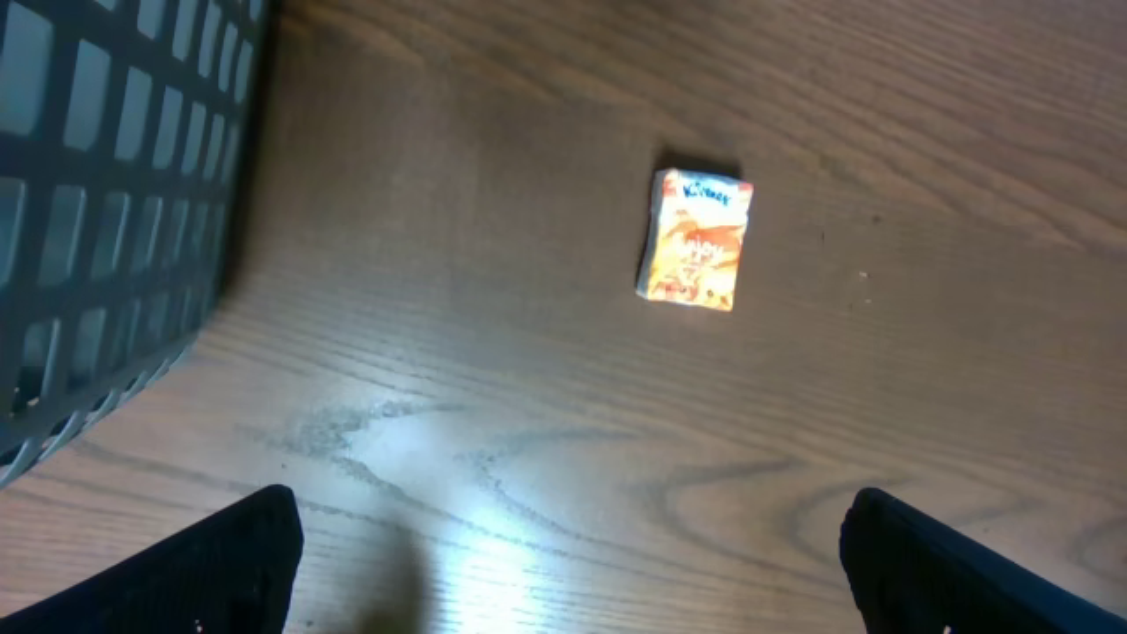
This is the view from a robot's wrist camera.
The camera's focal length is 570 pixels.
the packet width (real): 5.2 centimetres
